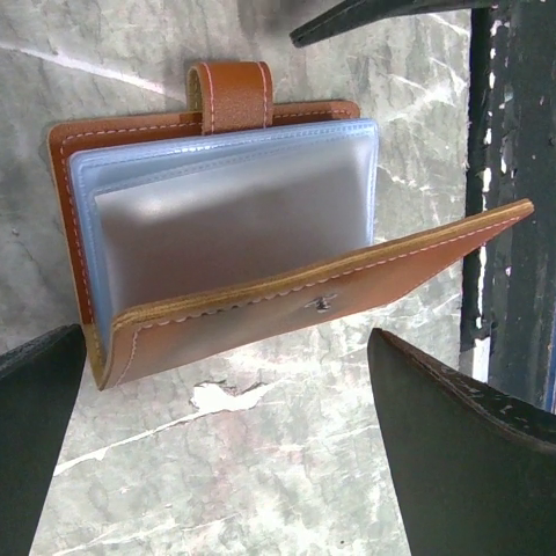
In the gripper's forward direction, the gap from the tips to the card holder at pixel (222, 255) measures one centimetre.
